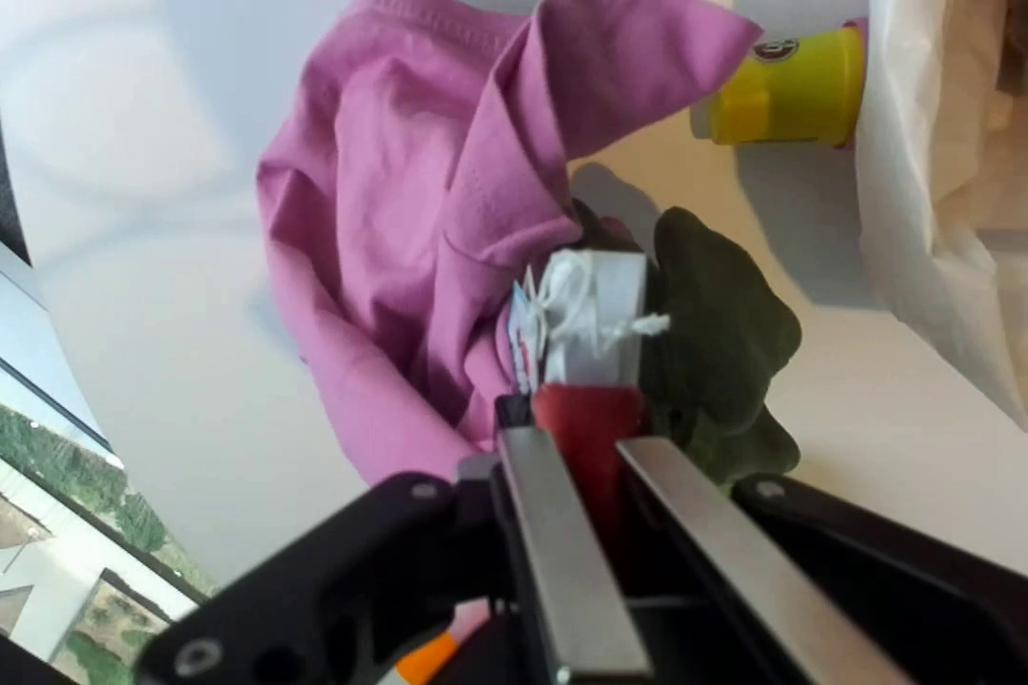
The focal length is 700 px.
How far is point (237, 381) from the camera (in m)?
0.41
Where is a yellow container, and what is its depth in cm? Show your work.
Position in the image: (800, 91)
Endpoints: (778, 141), (779, 39)
Span in the image = √((779 − 778)² + (141 − 39)²) = 102 px
Real span ≈ 3.9 cm
Distance = focal length × real span / span in the image = 700 × 3.9 / 102 = 26.8 cm
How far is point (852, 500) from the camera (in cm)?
42.4
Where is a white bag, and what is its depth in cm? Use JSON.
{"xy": [934, 191], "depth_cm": 21.1}
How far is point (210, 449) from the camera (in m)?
0.44
